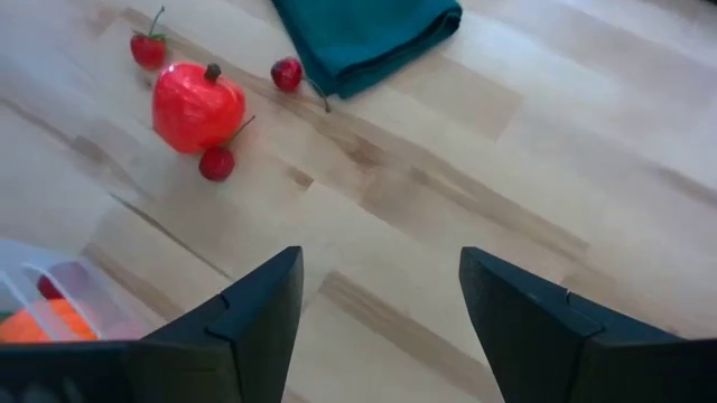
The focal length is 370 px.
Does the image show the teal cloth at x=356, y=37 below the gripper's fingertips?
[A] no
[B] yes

A

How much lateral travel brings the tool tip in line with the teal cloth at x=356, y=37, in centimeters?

Left by 1.2 centimeters

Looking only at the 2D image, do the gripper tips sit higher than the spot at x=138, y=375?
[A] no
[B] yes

B

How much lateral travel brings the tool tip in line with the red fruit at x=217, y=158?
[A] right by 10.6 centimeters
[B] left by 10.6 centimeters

B

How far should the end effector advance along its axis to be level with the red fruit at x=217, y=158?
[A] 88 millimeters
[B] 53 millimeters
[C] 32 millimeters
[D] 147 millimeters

D

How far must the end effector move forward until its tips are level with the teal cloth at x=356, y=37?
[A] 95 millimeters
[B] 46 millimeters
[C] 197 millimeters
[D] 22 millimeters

C

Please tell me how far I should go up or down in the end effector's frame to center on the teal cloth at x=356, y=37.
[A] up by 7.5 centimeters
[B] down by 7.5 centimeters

A

